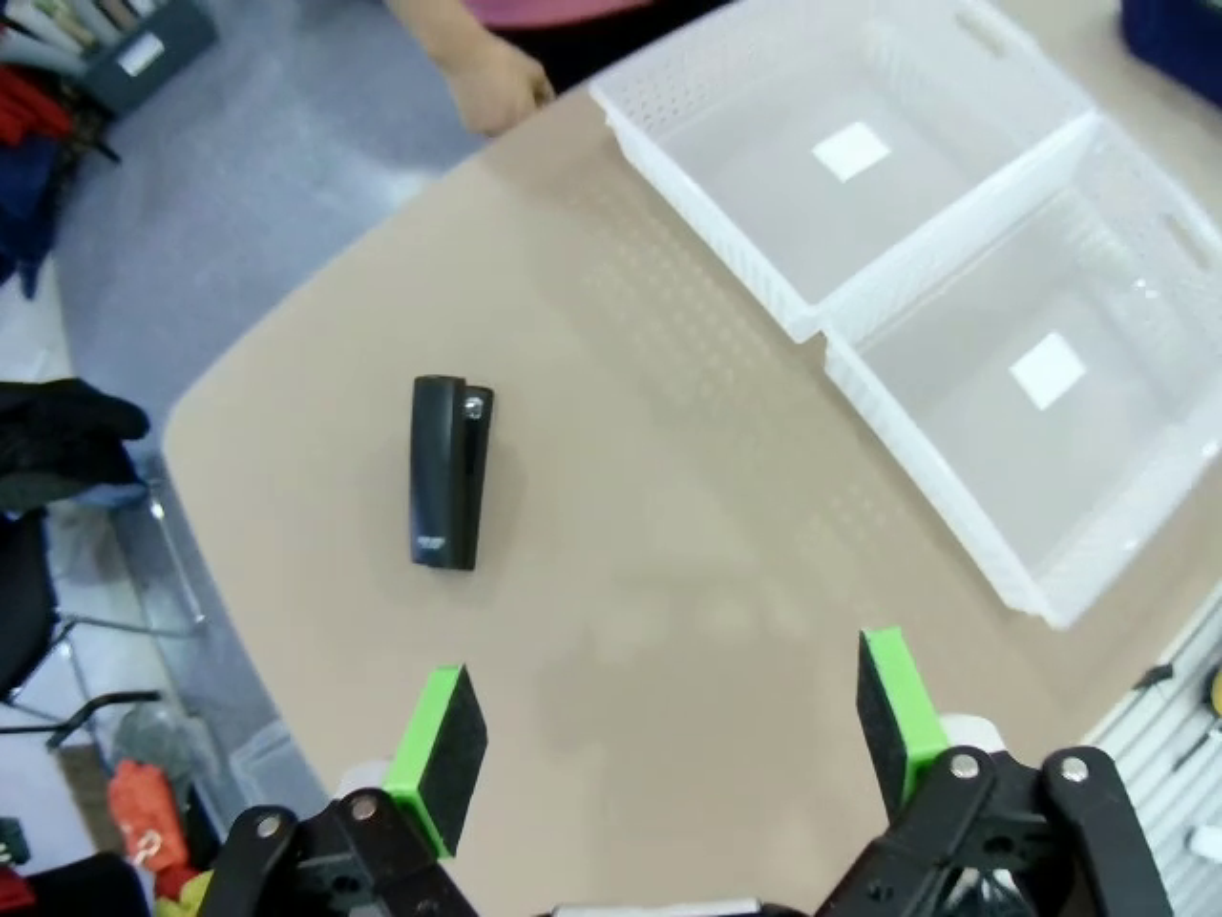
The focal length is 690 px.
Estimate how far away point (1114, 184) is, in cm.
37.5
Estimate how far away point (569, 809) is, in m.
0.393
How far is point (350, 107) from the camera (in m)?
1.691
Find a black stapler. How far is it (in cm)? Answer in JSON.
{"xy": [451, 411], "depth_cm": 39.4}
